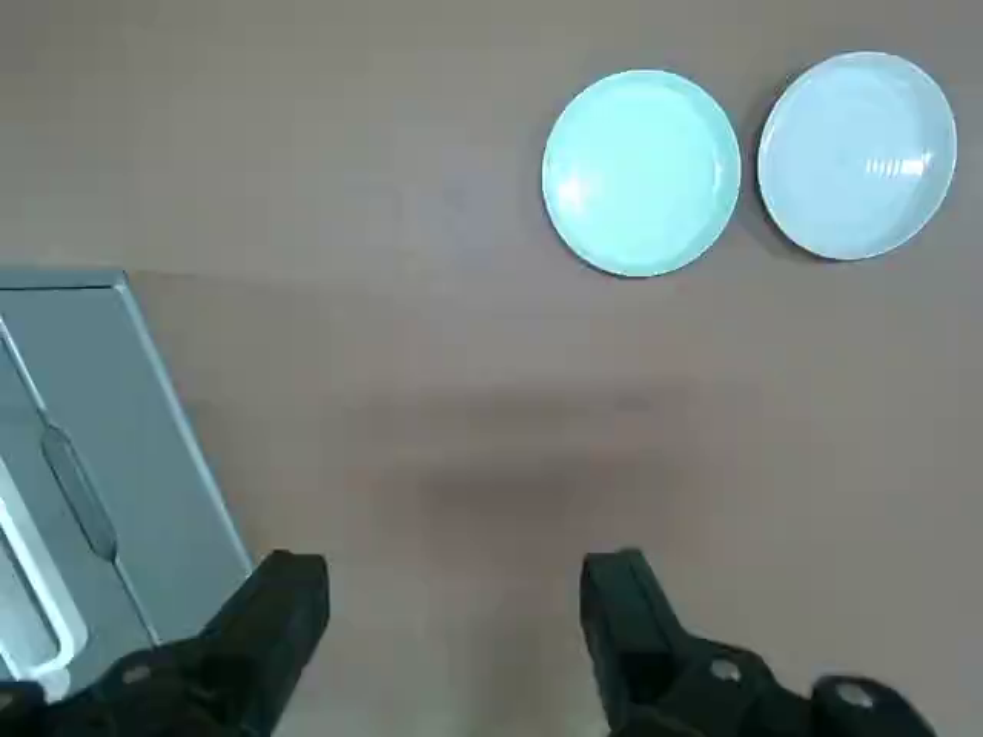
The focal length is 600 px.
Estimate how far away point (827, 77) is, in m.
0.550
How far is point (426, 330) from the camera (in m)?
0.578
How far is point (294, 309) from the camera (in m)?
0.573
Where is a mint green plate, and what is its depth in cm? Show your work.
Pixel: (642, 154)
Edges: (641, 71), (641, 275)
Size in pixels = 275 - 71 = 204 px
True size ~ 18.8 cm
Distance from the camera = focal length * true size / size in pixels = 600 * 18.8 / 204 = 55.3 cm
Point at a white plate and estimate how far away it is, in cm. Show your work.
Pixel: (857, 138)
Edges: (782, 229), (932, 80)
Size in pixels = sqrt((932 - 782)**2 + (229 - 80)**2) = 211 px
True size ~ 18.8 cm
Distance from the camera = focal length * true size / size in pixels = 600 * 18.8 / 211 = 53.5 cm
